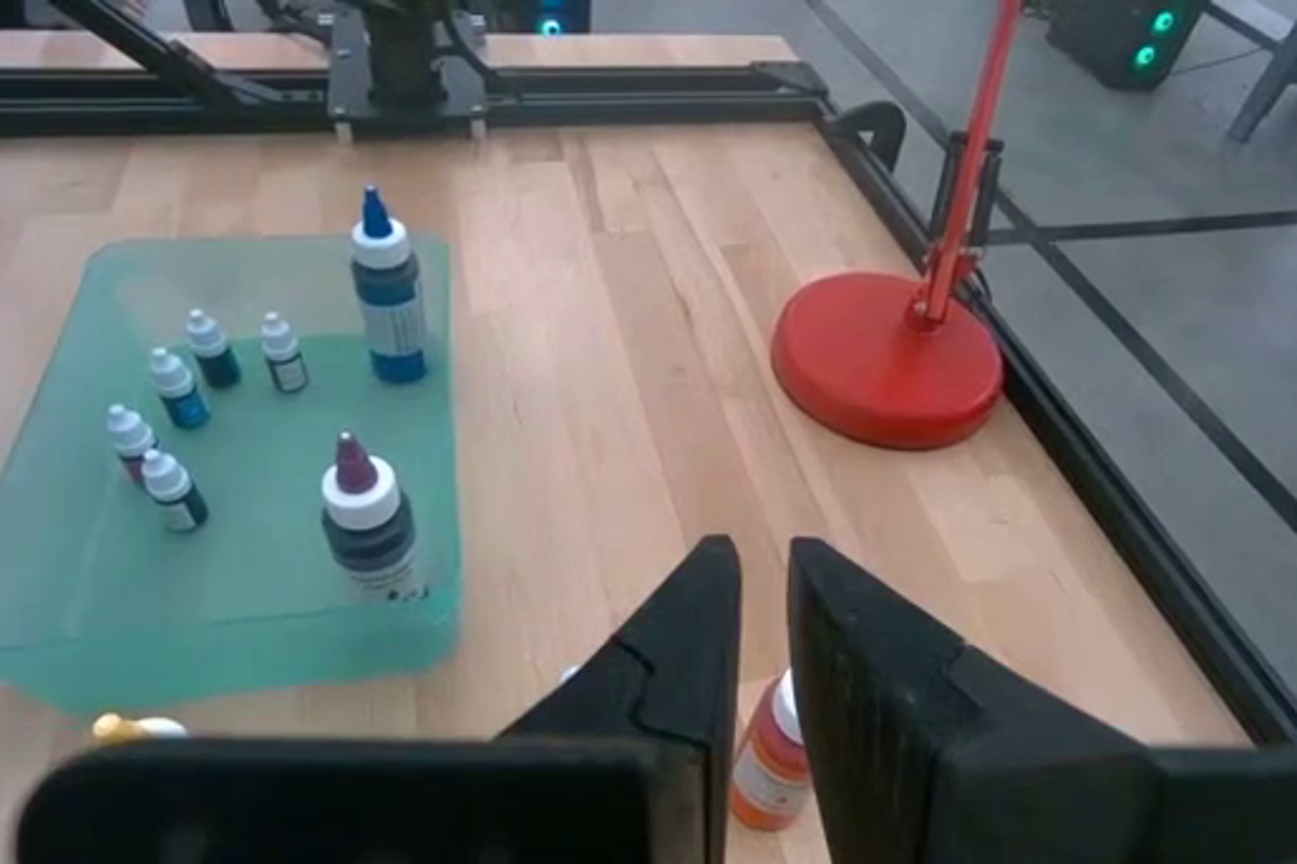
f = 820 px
How wide is the blue bottle @ (386, 260) where the fingers would close on it?

1.3 inches.

Straight-line distance, the blue bottle @ (386, 260) to the green tray @ (107, 575)?

7.8 inches.

